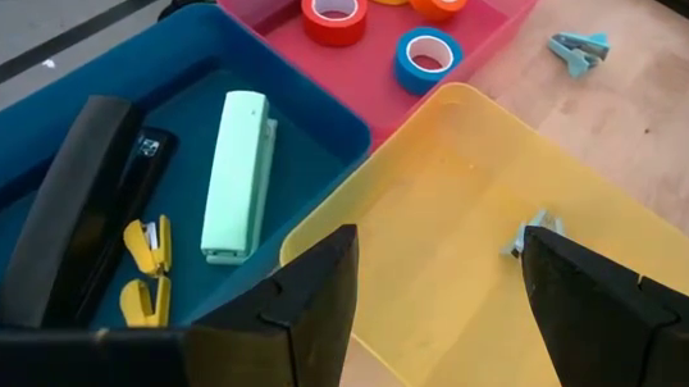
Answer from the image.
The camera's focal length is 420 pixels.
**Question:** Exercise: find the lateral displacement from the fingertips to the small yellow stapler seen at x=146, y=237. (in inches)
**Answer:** left: 7.1 in

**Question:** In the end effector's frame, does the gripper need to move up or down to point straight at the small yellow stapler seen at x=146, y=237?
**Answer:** down

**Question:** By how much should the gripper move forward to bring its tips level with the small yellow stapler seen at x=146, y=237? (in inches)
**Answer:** 5.7 in

